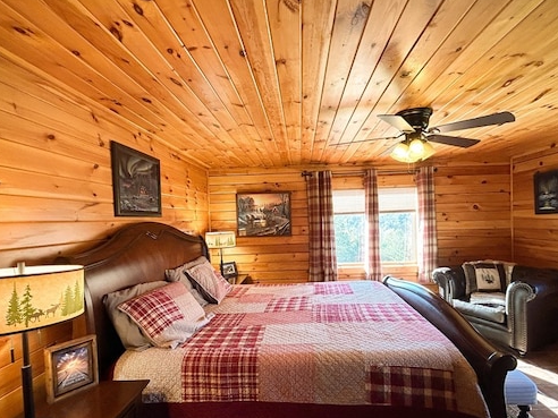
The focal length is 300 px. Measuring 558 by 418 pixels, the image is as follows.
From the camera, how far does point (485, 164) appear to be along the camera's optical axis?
4405 mm

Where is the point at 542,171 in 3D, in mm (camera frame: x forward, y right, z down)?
(3785, 3489, -482)

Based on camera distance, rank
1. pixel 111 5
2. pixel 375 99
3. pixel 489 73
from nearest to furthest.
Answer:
pixel 111 5 → pixel 489 73 → pixel 375 99

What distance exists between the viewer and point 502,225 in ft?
14.3

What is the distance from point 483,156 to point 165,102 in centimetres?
443

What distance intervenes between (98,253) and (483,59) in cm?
260

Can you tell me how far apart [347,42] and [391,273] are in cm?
381

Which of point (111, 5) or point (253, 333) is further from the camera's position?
point (253, 333)

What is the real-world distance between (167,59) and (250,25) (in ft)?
1.69

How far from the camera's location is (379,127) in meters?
2.84

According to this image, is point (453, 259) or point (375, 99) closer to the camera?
point (375, 99)

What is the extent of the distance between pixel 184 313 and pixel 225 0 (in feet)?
5.75

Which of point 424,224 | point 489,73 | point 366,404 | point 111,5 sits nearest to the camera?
point 111,5

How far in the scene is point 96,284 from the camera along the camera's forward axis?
1.82 m

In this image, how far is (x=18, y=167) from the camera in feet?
5.27

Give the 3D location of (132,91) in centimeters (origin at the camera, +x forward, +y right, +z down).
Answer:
(198, -92, -73)

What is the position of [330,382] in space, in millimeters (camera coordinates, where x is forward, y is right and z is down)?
(1481, 276, 914)

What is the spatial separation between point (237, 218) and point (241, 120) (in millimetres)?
2266

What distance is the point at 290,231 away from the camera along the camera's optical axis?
462cm

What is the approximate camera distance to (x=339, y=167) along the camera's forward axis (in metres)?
4.63

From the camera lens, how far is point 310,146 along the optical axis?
3549 millimetres

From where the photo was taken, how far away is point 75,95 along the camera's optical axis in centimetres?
202

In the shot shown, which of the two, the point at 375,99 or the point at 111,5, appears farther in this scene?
the point at 375,99
